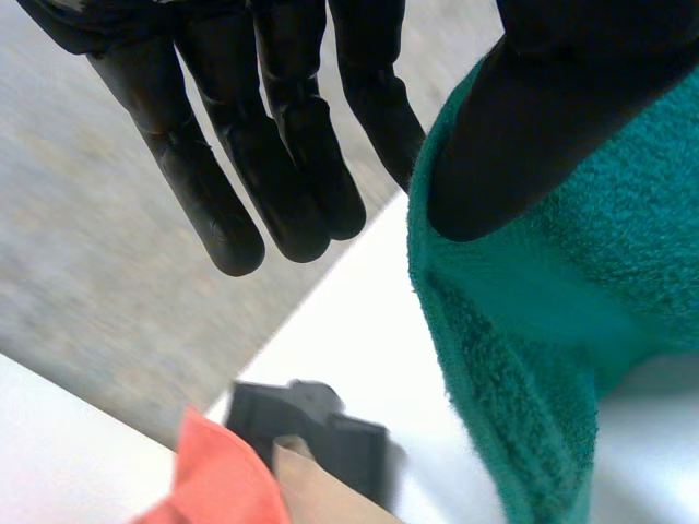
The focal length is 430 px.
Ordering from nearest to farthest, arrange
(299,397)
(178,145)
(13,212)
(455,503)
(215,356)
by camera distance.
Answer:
(178,145) < (455,503) < (299,397) < (13,212) < (215,356)

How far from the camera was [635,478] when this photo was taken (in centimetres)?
22.9

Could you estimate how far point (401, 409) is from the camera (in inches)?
15.40

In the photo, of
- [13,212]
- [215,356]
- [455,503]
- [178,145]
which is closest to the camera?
[178,145]

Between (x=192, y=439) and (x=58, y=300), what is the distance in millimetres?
361

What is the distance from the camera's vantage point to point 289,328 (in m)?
0.735

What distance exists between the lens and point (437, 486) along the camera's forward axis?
311mm

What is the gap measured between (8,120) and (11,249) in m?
0.178

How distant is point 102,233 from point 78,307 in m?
0.121

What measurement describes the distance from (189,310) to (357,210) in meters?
0.627

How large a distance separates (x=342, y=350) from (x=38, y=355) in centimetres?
47.5

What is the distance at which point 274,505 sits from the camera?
0.333 m

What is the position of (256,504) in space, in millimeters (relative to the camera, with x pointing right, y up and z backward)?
(-75, -189, -337)

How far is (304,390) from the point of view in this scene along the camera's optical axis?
445 millimetres

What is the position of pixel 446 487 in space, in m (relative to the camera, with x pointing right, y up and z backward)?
(0.068, -0.159, -0.305)

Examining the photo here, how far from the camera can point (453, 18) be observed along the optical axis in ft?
2.512

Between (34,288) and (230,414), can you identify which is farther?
(34,288)

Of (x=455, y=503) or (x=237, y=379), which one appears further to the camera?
(x=237, y=379)

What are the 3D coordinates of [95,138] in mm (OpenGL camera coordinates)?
(-370, 186, -617)

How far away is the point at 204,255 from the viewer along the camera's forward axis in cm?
69.9

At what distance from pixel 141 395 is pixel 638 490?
701mm

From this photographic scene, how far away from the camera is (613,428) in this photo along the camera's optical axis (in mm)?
252
